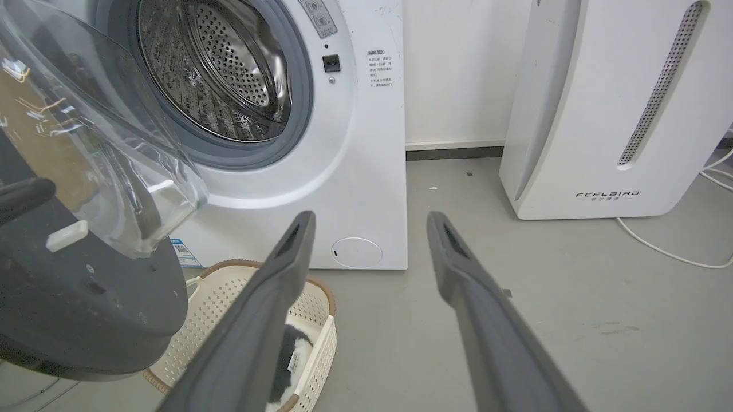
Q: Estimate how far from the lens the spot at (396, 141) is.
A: Close to 17 inches.
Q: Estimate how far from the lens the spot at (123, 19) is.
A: Around 16 inches.
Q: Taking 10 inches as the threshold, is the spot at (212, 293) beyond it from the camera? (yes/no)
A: yes
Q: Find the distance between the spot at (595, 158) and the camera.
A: Somewhere near 23 inches.
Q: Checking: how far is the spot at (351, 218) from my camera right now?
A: Around 22 inches.
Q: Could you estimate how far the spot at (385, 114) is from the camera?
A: The depth is 16 inches.
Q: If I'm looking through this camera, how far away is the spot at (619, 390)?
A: I'd say 18 inches.
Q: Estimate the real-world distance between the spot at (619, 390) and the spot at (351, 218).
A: It's about 22 inches.
